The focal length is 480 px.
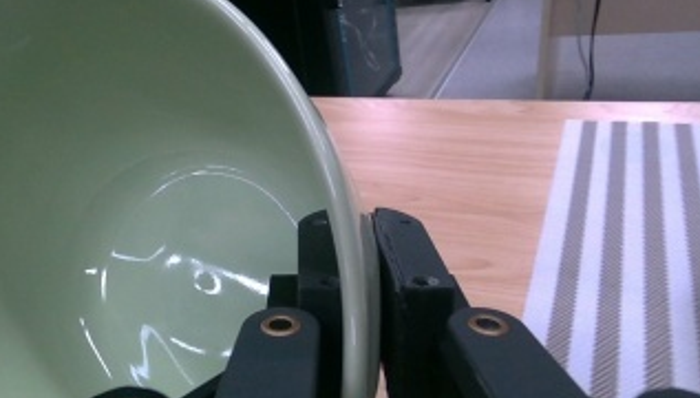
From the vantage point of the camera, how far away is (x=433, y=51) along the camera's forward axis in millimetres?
2476

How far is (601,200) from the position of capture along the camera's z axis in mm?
358

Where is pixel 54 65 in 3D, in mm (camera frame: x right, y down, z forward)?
(-90, -41, 141)

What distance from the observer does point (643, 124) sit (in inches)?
16.98

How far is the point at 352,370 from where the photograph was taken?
0.073m

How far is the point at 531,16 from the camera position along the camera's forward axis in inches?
103.83

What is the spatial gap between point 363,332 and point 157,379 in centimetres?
10.9

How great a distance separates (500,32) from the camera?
2528 mm

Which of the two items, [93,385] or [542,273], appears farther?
[542,273]

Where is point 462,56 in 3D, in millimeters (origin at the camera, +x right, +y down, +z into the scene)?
(530, -674, 2350)

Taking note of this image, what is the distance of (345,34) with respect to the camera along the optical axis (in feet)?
5.541

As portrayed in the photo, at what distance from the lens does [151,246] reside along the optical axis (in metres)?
0.166

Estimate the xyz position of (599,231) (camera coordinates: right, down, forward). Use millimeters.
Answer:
(166, 22, 331)

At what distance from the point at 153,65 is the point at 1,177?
0.075 m

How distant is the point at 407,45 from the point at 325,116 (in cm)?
221.3

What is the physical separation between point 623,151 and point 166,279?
378mm

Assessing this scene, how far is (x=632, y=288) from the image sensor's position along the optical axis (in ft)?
0.943

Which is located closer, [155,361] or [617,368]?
[155,361]

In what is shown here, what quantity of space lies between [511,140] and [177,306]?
14.23 inches

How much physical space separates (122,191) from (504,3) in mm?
3106

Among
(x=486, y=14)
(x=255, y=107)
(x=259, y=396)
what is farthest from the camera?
(x=486, y=14)

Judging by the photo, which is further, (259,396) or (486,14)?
(486,14)

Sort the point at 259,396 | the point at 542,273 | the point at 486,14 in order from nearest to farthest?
the point at 259,396
the point at 542,273
the point at 486,14
